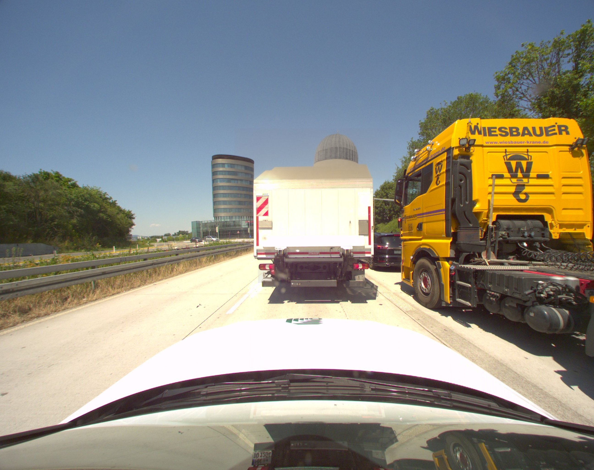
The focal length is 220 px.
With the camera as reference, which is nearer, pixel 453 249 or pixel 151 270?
pixel 453 249

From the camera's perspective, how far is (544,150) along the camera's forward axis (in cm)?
403

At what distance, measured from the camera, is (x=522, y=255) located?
4.08m

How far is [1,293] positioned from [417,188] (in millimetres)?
8660

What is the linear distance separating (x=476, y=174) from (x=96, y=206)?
41.5 metres

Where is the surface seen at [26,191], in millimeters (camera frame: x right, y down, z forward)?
(-27461, -4201, 22192)

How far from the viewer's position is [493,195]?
3.98 m

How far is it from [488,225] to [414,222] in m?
1.37

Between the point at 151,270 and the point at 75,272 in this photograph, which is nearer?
the point at 75,272

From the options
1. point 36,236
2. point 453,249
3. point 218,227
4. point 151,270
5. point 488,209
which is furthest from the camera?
point 218,227

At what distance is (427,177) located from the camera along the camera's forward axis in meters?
4.71

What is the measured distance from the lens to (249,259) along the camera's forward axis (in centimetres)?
1418

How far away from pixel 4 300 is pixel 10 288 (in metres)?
0.23

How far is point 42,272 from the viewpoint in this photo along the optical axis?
5018 mm

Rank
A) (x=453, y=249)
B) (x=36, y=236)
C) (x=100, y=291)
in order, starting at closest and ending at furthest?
(x=453, y=249) → (x=100, y=291) → (x=36, y=236)

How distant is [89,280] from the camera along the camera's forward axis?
5748 mm

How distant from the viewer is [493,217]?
14.2 ft

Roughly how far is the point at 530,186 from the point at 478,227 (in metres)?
1.08

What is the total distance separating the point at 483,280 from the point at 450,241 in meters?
1.13

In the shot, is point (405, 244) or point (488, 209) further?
point (405, 244)

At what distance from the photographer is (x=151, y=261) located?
8.15 meters

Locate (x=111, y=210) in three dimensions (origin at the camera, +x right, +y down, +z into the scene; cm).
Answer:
(-2928, -348, 3434)

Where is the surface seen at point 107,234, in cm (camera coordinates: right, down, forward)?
(-3471, 18, 3986)
